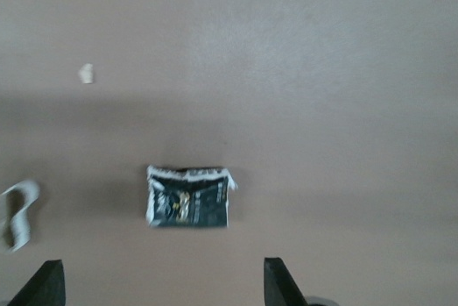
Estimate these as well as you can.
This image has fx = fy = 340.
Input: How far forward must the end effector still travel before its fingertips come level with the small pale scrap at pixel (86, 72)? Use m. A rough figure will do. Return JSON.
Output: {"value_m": 0.16}
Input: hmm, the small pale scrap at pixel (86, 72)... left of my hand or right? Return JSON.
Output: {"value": "left"}
